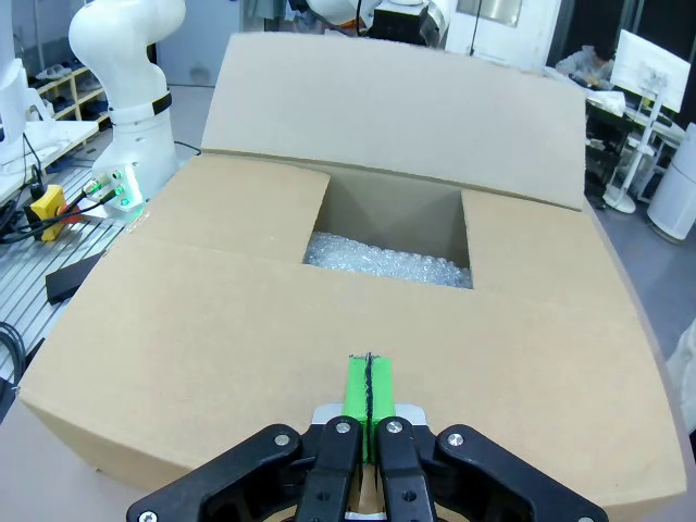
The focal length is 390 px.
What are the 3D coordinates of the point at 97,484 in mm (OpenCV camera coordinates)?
(-169, 143, 197)

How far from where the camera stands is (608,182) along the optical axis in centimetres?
239.0

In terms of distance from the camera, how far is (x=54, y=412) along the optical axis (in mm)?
133

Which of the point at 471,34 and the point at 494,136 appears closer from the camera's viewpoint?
the point at 494,136

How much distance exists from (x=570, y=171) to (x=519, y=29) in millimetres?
3794

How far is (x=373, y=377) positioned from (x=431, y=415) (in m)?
0.048

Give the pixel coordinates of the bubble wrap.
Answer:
(386, 259)

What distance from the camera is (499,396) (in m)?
0.163

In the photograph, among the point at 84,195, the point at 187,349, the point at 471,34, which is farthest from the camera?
the point at 471,34

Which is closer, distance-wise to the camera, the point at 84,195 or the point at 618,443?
the point at 618,443

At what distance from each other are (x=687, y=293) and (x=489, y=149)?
2.526 meters

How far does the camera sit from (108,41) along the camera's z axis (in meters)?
0.403

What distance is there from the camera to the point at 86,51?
39.8 centimetres

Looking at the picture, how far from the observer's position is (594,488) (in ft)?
0.419

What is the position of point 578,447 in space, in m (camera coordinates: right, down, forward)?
(0.102, 0.079, 0.143)

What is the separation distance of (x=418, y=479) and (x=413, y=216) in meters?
0.277

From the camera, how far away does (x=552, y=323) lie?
7.86 inches

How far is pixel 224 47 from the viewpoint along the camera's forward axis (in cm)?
307.7
